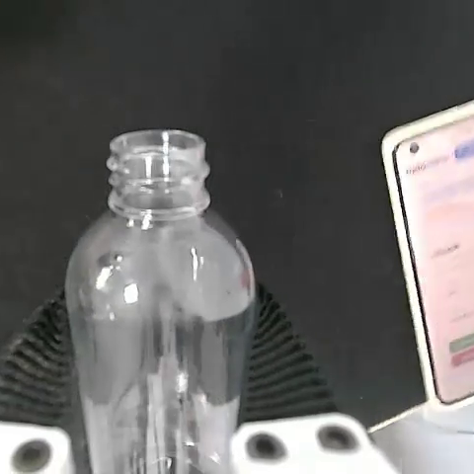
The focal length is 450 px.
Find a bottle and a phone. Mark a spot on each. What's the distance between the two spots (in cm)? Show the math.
Bottle: at (161, 276), depth ≈ 10.0 cm
Phone: at (443, 160), depth ≈ 22.4 cm
Difference across the image ≈ 14.2 cm
Depth difference = 22.4 − 10.0 = 12.4 cm
Straight-line distance = √(difference across the image² + depth difference²) = √(14.2² + 12.4²) = 18.9 cm
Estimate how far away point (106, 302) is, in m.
0.102
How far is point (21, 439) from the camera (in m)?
0.078
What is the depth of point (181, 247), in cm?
10.2
